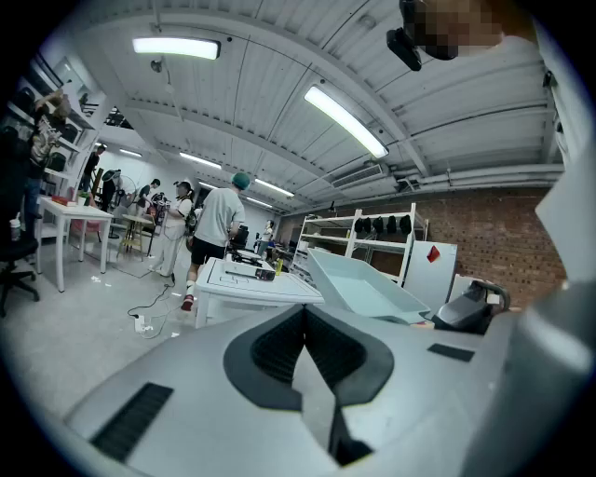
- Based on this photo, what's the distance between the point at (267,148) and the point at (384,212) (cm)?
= 273
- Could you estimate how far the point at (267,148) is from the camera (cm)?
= 253
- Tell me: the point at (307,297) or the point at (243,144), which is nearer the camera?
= point at (307,297)
